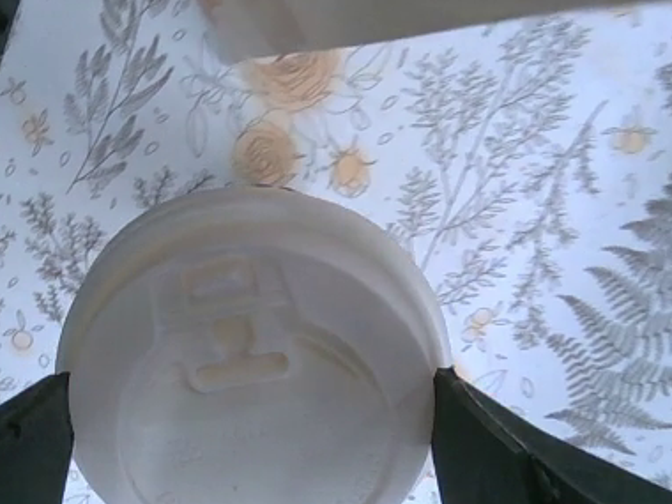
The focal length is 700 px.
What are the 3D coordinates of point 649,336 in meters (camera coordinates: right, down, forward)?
(0.160, 0.044, 0.372)

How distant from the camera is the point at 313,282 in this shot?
135 millimetres

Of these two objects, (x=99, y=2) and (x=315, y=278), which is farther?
(x=99, y=2)

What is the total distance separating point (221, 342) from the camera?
13.7cm

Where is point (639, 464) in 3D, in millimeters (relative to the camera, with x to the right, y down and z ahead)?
(166, 118, 394)

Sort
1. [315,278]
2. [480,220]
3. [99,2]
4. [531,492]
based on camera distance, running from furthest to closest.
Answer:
[480,220] > [99,2] > [315,278] > [531,492]

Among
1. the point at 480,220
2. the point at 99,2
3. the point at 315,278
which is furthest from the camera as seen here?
the point at 480,220

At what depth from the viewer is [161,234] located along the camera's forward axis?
135 millimetres

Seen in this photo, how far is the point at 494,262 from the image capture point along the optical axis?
0.34m

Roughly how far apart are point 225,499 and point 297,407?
1.06 inches

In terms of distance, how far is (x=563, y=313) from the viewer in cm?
35.8

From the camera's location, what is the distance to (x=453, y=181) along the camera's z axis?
0.33 meters

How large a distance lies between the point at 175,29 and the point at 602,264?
228 mm

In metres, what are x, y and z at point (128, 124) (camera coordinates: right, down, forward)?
(-0.088, -0.054, 0.290)

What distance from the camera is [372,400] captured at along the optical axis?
0.472 ft

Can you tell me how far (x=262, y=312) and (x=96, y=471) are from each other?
51mm

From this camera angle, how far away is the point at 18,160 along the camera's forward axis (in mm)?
284

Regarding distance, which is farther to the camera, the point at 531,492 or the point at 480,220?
the point at 480,220

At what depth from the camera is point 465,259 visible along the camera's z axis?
0.34 metres

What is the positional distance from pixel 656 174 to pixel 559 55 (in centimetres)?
7.7

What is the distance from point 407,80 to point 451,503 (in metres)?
0.21

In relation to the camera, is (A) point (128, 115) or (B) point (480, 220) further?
(B) point (480, 220)

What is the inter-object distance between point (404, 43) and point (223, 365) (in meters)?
0.21
